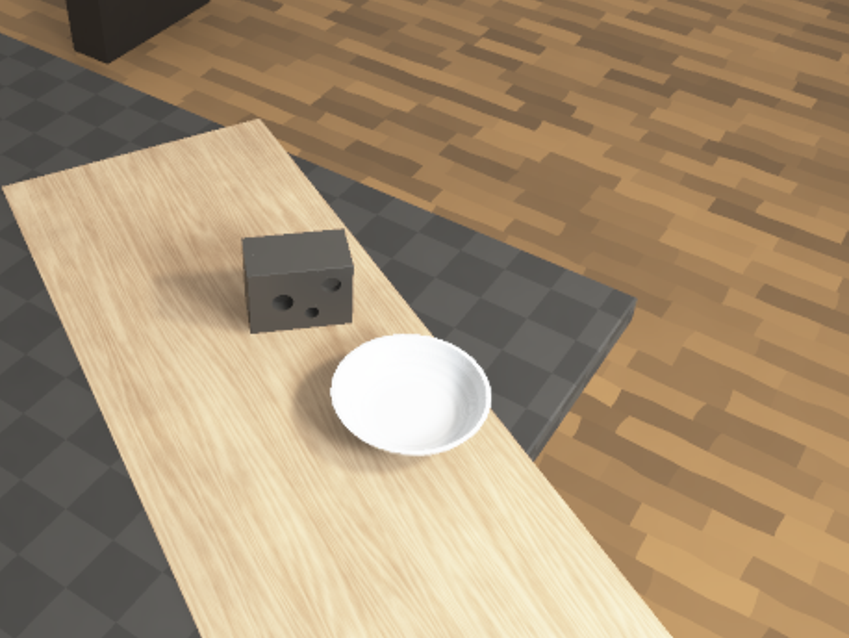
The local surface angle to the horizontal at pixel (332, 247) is 0°.
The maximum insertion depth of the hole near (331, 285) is 0.2 inches.
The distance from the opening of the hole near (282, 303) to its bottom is 0.4 inches.
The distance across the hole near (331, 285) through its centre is 0.6 inches.
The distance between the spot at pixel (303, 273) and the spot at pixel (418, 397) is 5.2 inches.
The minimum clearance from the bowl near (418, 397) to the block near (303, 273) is 1.9 inches.
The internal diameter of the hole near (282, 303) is 0.7 inches.
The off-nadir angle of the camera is 46°.
